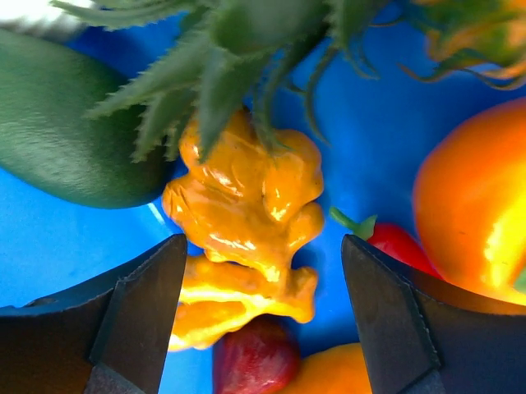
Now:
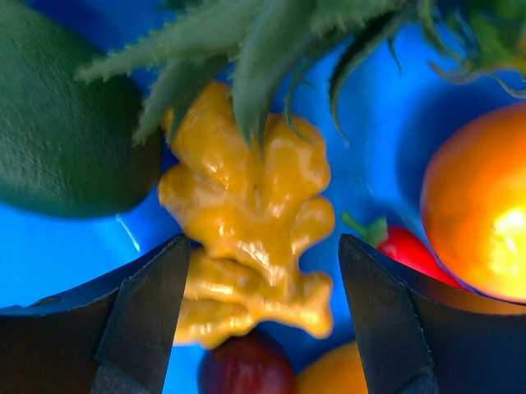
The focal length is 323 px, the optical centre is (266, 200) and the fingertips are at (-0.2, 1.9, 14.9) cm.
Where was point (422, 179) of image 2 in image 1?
[413, 180]
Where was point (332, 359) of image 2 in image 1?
[333, 355]
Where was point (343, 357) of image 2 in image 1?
[344, 355]
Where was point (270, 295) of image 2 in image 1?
[267, 291]
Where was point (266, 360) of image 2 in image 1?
[272, 343]
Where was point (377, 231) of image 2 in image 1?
[366, 228]
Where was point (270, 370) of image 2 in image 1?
[275, 352]
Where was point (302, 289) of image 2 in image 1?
[294, 283]
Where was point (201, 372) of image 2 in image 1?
[215, 357]
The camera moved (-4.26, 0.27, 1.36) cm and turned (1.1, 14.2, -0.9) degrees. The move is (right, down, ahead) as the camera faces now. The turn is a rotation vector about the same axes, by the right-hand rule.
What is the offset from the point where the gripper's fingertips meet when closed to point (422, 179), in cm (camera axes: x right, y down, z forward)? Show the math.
Match in image 1: (413, 180)
Lens distortion: small
Without the rotation = (413, 180) rotated by (-1.1, -14.2, 0.9) degrees = (325, 189)
Disparity in x = 325 - 422 = -97 px
Pixels from centre = 325 - 266 = 59 px
Depth = (focal length * move right - pixels from centre * move ahead) / disparity = (323 * (-4.26) - 59 * 1.36) / (-97) = (-1375.98 - 80.24) / (-97) = -1456.22 / (-97) = 15.0 cm
Right of the camera = (x - centre x) * depth / focal length = (422 - 266) * 15.0 / 323 = 7.2 cm
Down from the camera = (y - centre y) * depth / focal length = (179 - 200) * 15.0 / 323 = -1.0 cm
Offset = (right, down, depth) - fingertips = (7.2, -1.0, 15.0) - (-0.2, 1.9, 14.9) = (7.4, -2.9, 0.1) cm
Would the fingertips close on that exact spot? no
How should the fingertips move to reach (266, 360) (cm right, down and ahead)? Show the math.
Match in image 1: (272, 343)
Lens distortion: small
Without the rotation = (272, 343) rotated by (-1.1, -14.2, 0.9) degrees = (188, 354)
Disparity in x = 188 - 266 = -78 px
Pixels from centre = 188 - 266 = -78 px
Depth = (focal length * move right - pixels from centre * move ahead) / disparity = (323 * (-4.26) - (-78) * 1.36) / (-78) = (-1375.98 - (-106.08)) / (-78) = -1269.9 / (-78) = 16.3 cm
Right of the camera = (x - centre x) * depth / focal length = (266 - 266) * 16.3 / 323 = 0.0 cm
Down from the camera = (y - centre y) * depth / focal length = (360 - 200) * 16.3 / 323 = 8.1 cm
Offset = (right, down, depth) - fingertips = (0.0, 8.1, 16.3) - (-0.2, 1.9, 14.9) = (0.2, 6.2, 1.4) cm
Would the fingertips close on that exact spot? no
